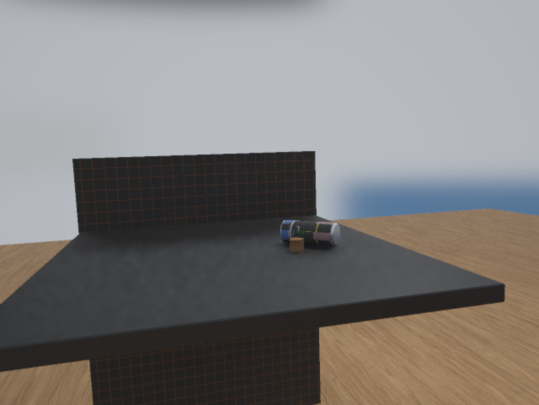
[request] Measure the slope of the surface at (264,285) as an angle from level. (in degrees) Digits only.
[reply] 0
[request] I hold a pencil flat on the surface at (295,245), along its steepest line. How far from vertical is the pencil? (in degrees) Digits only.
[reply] 0
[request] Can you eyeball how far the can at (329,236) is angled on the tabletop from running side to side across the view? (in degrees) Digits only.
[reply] 29
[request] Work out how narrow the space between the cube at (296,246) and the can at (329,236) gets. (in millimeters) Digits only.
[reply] 30
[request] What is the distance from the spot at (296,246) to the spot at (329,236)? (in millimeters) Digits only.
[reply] 79
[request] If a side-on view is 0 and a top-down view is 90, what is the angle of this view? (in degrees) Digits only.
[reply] 6
